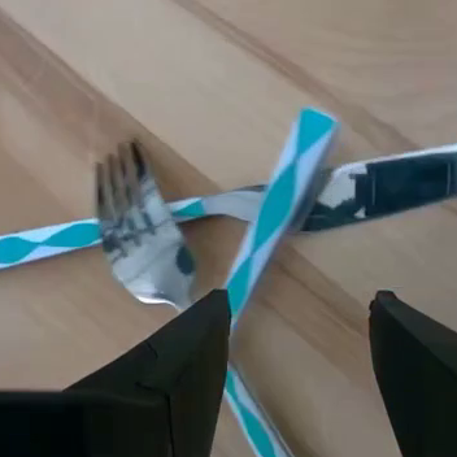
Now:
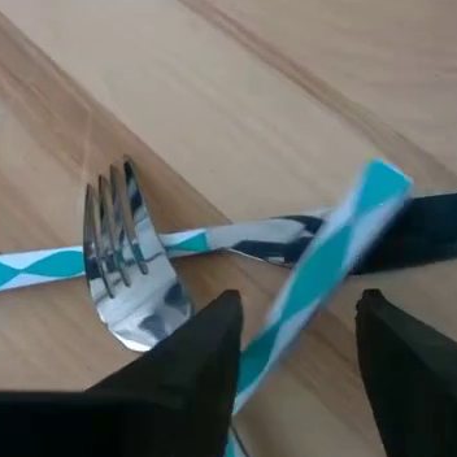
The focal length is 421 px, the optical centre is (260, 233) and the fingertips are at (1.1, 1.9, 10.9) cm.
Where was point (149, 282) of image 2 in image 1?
[159, 245]
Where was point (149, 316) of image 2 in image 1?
[160, 272]
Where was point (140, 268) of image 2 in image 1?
[150, 233]
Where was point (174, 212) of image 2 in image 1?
[175, 184]
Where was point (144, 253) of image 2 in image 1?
[153, 221]
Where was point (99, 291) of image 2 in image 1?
[114, 255]
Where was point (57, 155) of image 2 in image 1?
[66, 140]
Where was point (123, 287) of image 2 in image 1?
[135, 250]
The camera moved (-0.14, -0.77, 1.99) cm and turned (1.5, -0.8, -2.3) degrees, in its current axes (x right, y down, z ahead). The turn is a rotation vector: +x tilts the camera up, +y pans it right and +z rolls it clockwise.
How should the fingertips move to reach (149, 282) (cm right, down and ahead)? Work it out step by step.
In image 1: (159, 245)
Lens distortion: small
Corrected for the turn = (159, 245) rotated by (-1.5, 0.8, 2.3) degrees = (164, 252)
Disparity in y = 252 - 282 = -30 px
Pixels from centre = 252 - 233 = 19 px
Depth = (focal length × move down - pixels from centre × move ahead) / disparity = (421 × (-0.77) - 19 × 1.99) / (-30) = (-324.17 - 37.81) / (-30) = -361.98 / (-30) = 12.1 cm
Right of the camera = (x - centre x) × depth / focal length = (149 - 260) × 12.1 / 421 = -3.2 cm
Down from the camera = (y - centre y) × depth / focal length = (282 - 233) × 12.1 / 421 = 1.4 cm
Offset = (right, down, depth) - fingertips = (-3.2, 1.4, 12.1) - (1.1, 1.9, 10.9) = (-4.3, -0.5, 1.2) cm
Between the fingers? maybe
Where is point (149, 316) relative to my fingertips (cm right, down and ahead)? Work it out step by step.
In image 1: (160, 272)
Lens distortion: small
Corrected for the turn = (160, 272) rotated by (-1.5, 0.8, 2.3) degrees = (164, 279)
Disparity in y = 279 - 316 = -37 px
Pixels from centre = 279 - 233 = 46 px
Depth = (focal length × move down - pixels from centre × move ahead) / disparity = (421 × (-0.77) - 46 × 1.99) / (-37) = (-324.17 - 91.54) / (-37) = -415.71 / (-37) = 11.2 cm
Right of the camera = (x - centre x) × depth / focal length = (149 - 260) × 11.2 / 421 = -3.0 cm
Down from the camera = (y - centre y) × depth / focal length = (316 - 233) × 11.2 / 421 = 2.2 cm
Offset = (right, down, depth) - fingertips = (-3.0, 2.2, 11.2) - (1.1, 1.9, 10.9) = (-4.1, 0.3, 0.3) cm
Between the fingers? maybe
